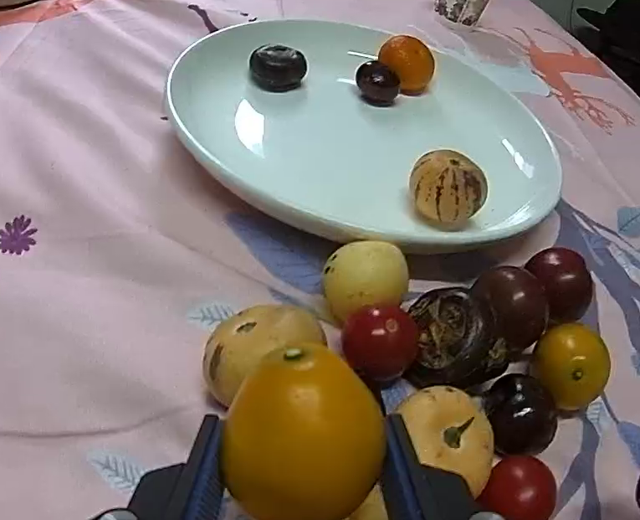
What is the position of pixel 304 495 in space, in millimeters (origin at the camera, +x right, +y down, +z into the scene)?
(-3, 47, 96)

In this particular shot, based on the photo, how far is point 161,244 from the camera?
0.24m

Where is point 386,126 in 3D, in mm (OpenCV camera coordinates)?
(46, -92, 345)

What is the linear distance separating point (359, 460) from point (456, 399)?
0.09 m

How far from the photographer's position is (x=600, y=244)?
310mm

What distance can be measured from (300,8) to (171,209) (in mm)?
350

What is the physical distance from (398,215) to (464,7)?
0.38m

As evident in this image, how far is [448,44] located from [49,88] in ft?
1.28

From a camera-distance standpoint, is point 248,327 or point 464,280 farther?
point 464,280

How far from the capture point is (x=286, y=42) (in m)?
0.38

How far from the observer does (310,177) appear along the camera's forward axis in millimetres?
290

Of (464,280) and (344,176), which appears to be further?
(344,176)

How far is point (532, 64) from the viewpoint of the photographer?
0.50 metres

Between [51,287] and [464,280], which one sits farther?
[464,280]

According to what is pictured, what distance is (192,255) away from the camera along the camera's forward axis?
9.26 inches

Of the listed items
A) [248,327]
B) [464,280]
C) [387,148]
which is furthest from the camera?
[387,148]

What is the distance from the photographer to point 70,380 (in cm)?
18.2

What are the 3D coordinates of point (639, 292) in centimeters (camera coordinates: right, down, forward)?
(20.5, 1.7, 28.3)

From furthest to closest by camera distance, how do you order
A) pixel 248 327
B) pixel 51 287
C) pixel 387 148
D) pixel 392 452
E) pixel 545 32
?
1. pixel 545 32
2. pixel 387 148
3. pixel 51 287
4. pixel 248 327
5. pixel 392 452

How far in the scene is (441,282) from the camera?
0.26 m

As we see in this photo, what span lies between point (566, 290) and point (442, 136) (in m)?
0.16

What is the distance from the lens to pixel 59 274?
0.22m

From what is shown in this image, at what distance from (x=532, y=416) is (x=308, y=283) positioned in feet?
0.38
